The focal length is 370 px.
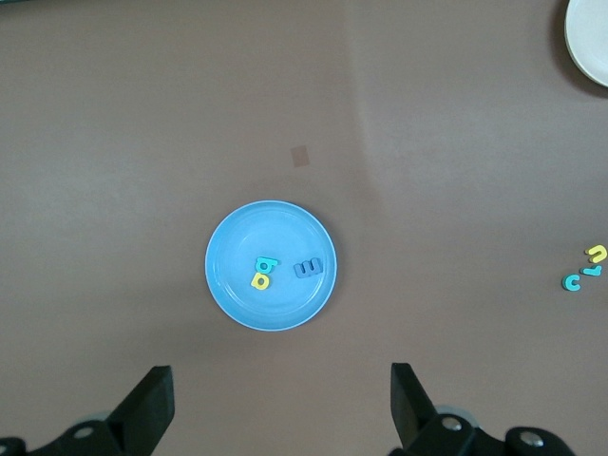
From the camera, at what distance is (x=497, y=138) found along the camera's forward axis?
1.798ft

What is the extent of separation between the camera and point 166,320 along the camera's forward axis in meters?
0.588

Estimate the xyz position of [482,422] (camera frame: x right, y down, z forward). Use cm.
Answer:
(27.8, 30.2, 57.9)

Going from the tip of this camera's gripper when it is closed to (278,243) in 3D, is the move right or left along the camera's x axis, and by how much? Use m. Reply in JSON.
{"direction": "left", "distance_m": 0.033}

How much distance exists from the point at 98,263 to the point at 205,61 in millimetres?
360

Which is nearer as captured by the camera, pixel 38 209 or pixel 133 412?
pixel 133 412

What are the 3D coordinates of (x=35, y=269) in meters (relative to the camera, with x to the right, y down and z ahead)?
(-0.439, 0.060, 0.590)

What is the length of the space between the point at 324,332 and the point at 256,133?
0.325 metres

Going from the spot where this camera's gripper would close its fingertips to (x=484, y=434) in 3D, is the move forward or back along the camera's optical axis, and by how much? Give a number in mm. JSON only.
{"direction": "back", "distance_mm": 59}

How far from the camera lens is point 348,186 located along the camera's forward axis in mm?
561

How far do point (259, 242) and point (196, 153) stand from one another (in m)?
0.169

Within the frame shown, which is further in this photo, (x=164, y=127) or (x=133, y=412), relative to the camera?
(x=164, y=127)

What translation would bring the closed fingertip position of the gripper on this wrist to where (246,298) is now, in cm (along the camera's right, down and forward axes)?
(-8.4, 4.1, 40.8)

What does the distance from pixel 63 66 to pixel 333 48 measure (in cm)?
41.9

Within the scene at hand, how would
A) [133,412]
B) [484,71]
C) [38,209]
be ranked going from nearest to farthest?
[133,412], [484,71], [38,209]

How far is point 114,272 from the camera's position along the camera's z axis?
0.585m

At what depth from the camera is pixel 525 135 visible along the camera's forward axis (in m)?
0.546

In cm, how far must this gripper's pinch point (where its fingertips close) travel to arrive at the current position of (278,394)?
47.0

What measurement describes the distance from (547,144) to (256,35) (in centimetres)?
46.6

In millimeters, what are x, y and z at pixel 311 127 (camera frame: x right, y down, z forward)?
(6, -158, 557)

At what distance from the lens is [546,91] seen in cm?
54.1

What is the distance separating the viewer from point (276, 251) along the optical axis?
56.8 centimetres

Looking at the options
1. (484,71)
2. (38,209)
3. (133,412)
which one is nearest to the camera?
(133,412)

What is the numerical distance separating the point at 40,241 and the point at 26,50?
0.297m

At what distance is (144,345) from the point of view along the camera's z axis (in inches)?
23.31

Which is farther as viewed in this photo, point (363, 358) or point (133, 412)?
point (363, 358)

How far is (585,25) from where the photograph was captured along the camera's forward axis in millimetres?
525
